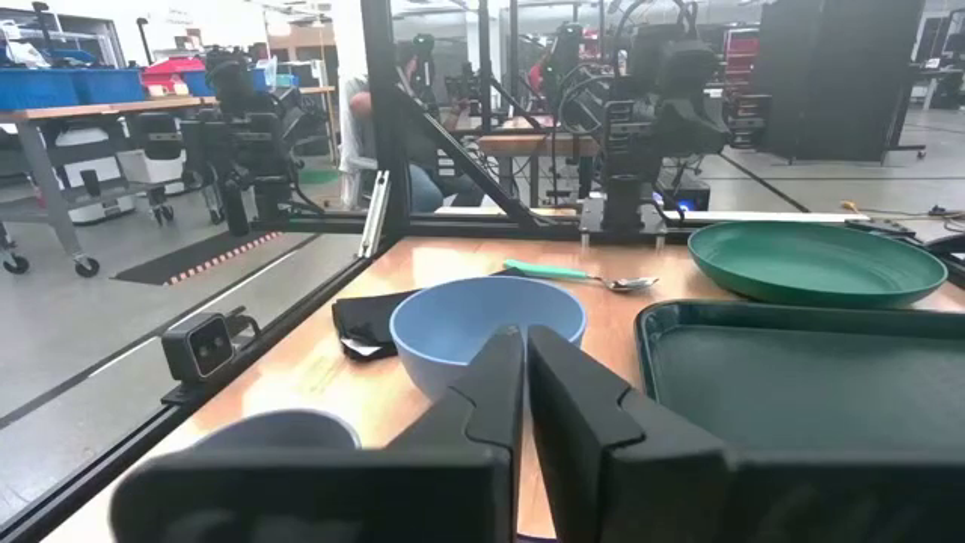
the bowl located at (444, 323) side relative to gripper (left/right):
left
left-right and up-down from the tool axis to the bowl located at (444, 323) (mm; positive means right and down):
(-45, 138)
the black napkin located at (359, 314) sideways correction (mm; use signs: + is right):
-139
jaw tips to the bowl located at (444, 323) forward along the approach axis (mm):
289
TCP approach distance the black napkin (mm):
364
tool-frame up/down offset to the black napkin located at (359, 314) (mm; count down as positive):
165
